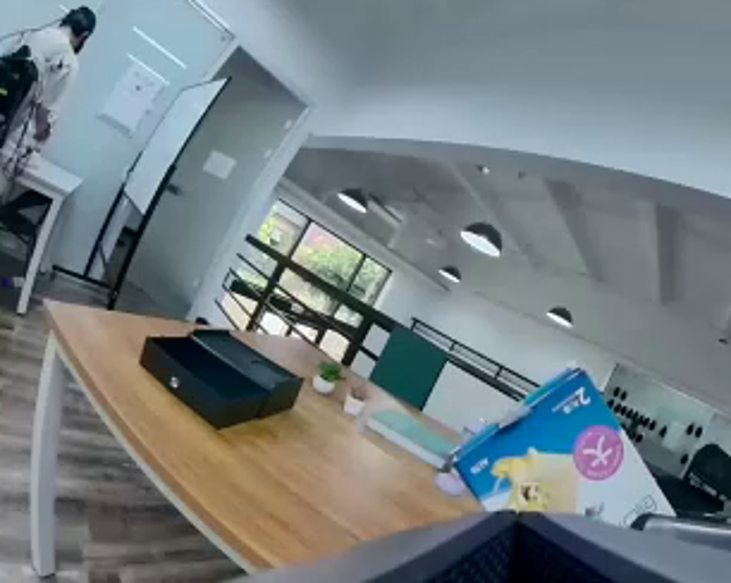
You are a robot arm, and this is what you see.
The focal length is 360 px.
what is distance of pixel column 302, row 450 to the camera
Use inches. 27.5 inches
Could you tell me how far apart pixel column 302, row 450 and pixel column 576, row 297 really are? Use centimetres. 609.4 centimetres
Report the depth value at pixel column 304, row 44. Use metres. 3.282 metres
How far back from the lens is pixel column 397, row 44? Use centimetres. 325.3 centimetres
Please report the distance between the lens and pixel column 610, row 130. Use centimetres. 145.0 centimetres
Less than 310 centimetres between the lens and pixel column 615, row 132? yes
